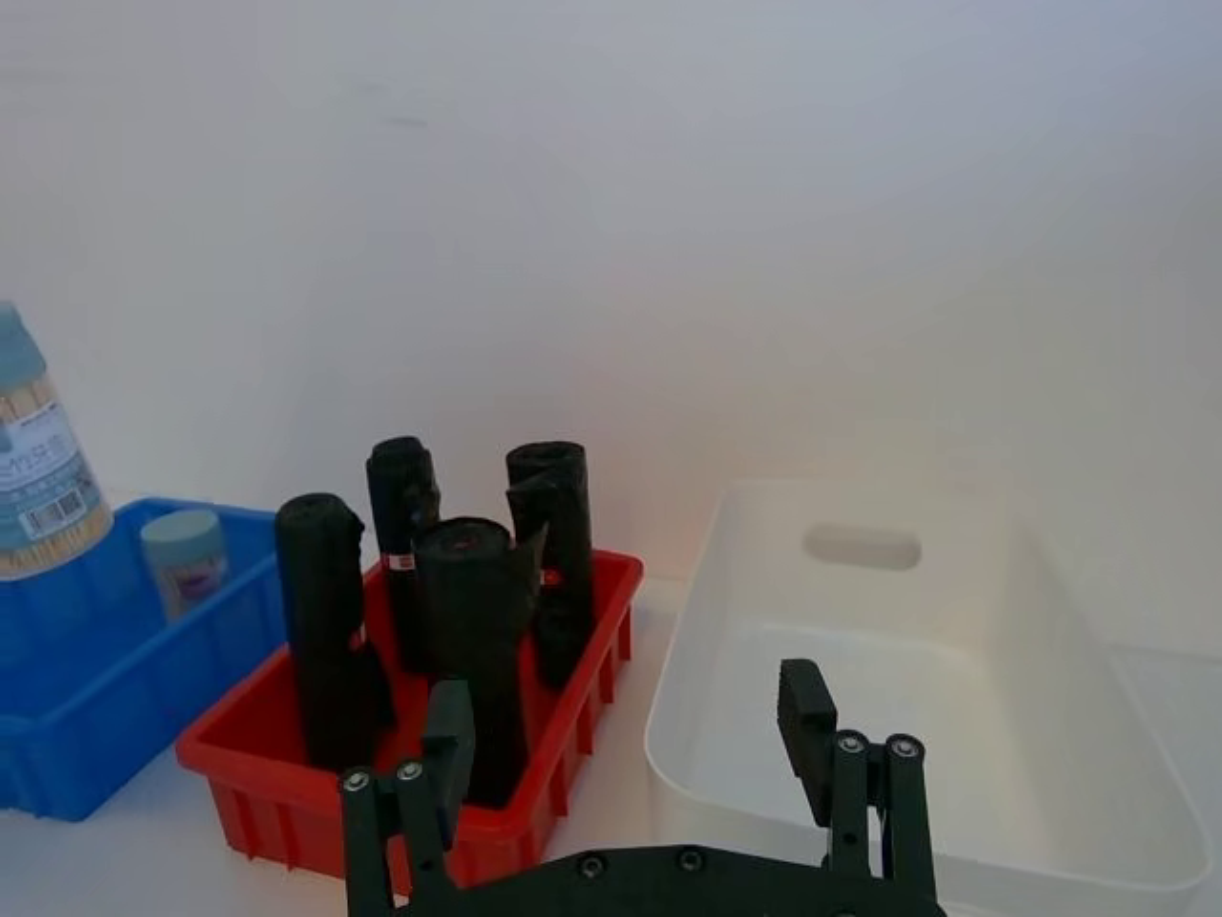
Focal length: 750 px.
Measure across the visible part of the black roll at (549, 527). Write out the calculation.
True size ≈ 15.6 cm
Endpoints: (544, 442), (561, 686)
Size in pixels = √((561 - 544)² + (686 - 442)²) = 245 px
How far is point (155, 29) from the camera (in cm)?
57.5
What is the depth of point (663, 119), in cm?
49.4
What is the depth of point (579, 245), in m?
0.542
